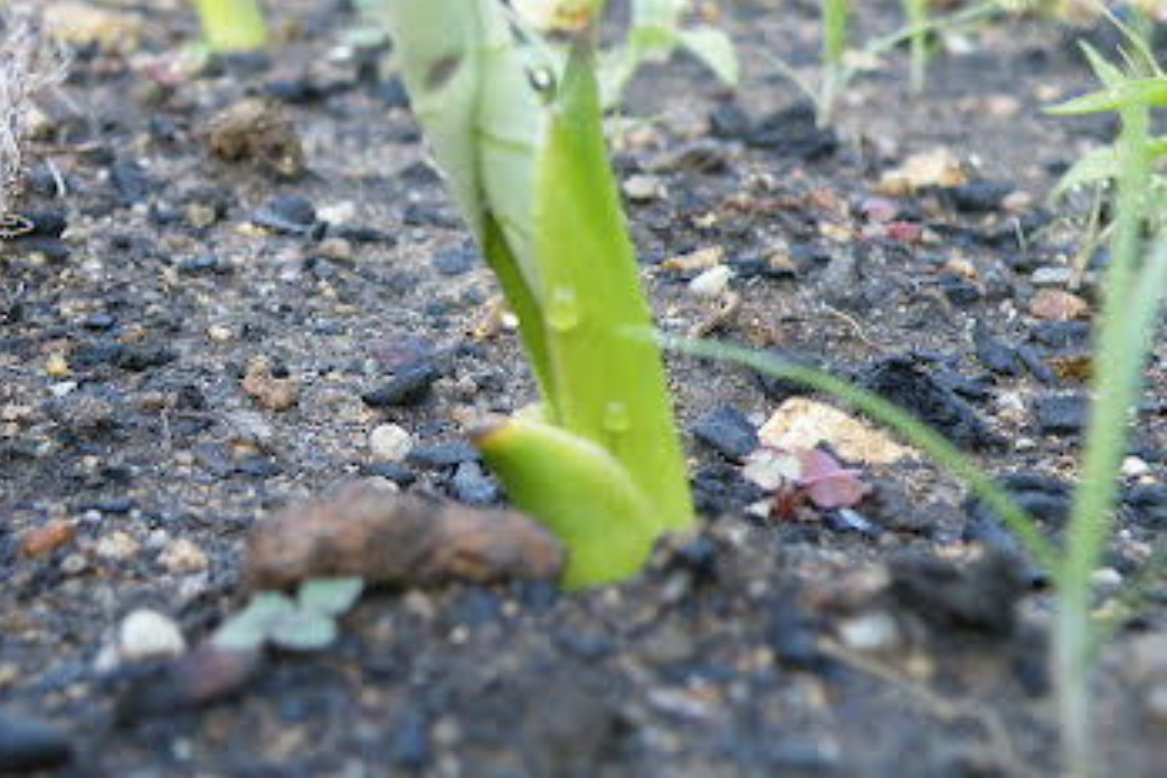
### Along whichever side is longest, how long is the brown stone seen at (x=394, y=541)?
Around 4.0 cm.

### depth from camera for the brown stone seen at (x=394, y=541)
Around 27.8 cm.

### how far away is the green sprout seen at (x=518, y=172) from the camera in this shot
Around 27.7 cm.

